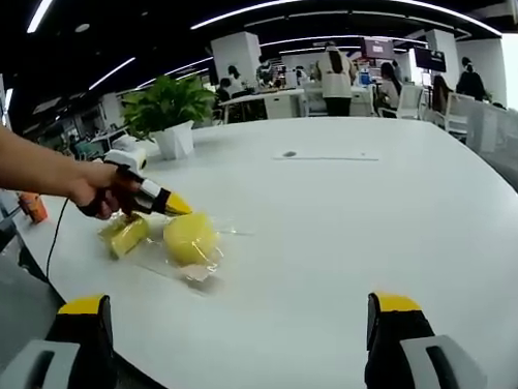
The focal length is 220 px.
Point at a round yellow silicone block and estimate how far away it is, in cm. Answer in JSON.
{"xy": [190, 238], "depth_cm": 29.8}
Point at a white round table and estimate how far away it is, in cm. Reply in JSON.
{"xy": [362, 227], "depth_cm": 29.6}
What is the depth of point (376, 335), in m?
0.066
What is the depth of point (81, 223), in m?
0.510
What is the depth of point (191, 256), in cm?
30.2
